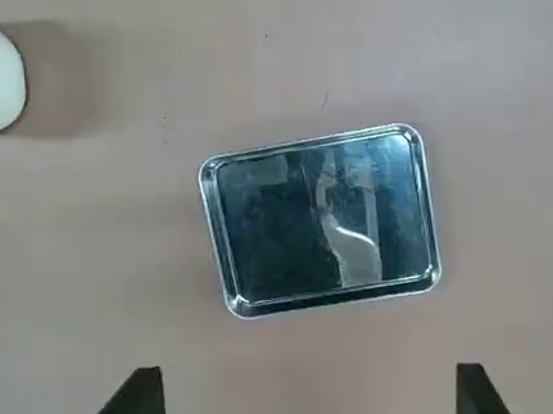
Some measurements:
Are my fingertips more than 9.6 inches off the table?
yes
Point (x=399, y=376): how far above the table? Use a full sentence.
Relative to the table, the height of point (x=399, y=376) is 0.0 inches.
